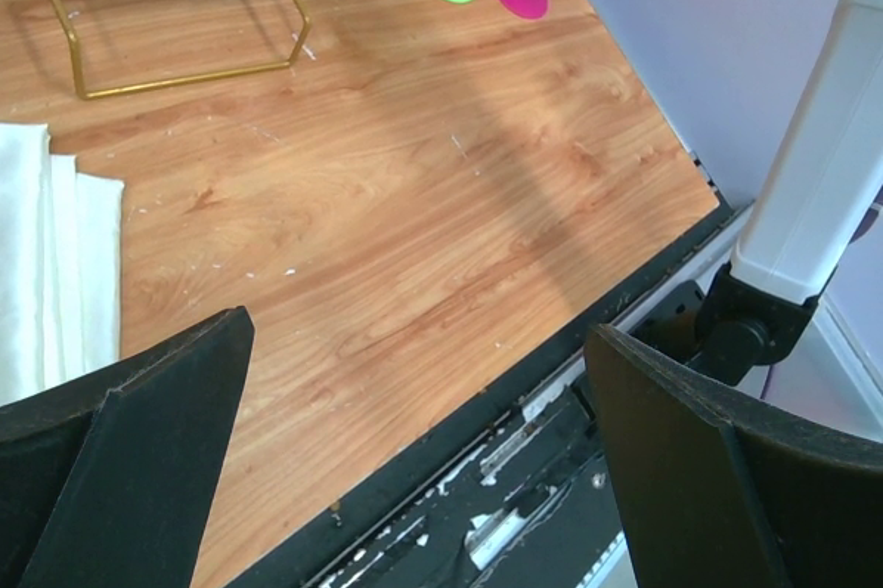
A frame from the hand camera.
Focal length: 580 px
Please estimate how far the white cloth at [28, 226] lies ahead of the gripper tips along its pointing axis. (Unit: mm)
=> Approx. 116mm.
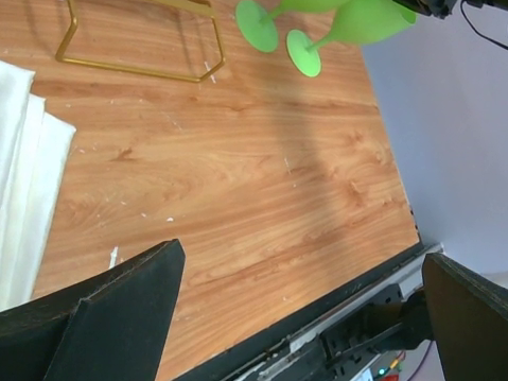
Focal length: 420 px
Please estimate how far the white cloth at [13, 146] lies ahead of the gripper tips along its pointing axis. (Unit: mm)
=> Approx. 132mm.
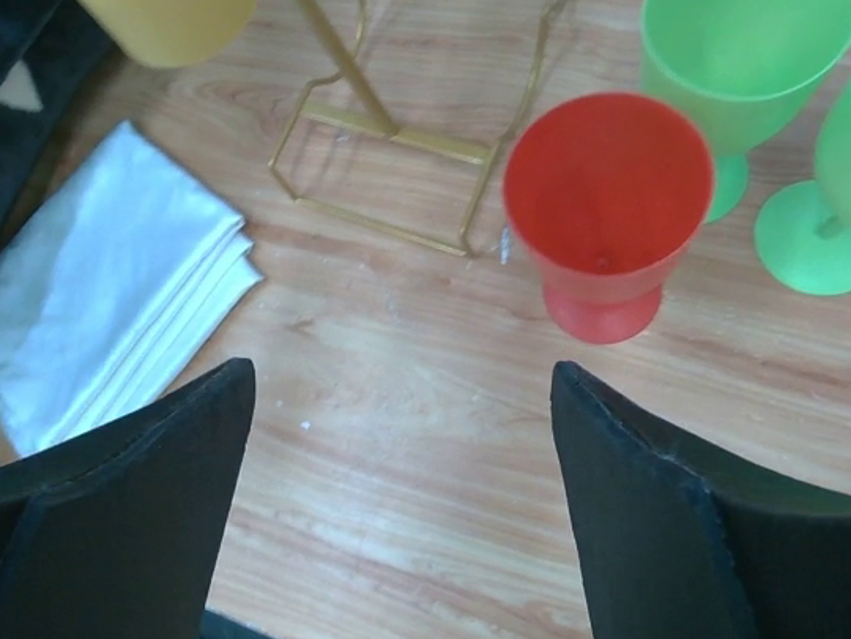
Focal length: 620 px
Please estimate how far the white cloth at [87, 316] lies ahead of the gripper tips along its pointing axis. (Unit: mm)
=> Approx. 216mm.
